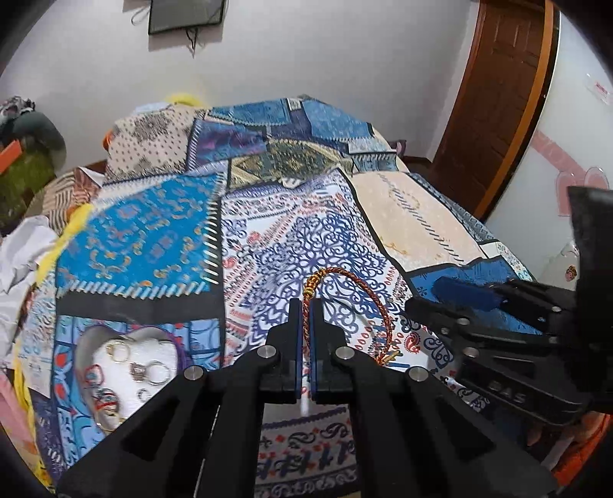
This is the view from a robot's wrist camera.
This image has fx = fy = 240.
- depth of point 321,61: 111 cm
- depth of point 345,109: 143 cm
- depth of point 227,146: 54 cm
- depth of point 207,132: 50 cm
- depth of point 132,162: 40 cm
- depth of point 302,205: 25 cm
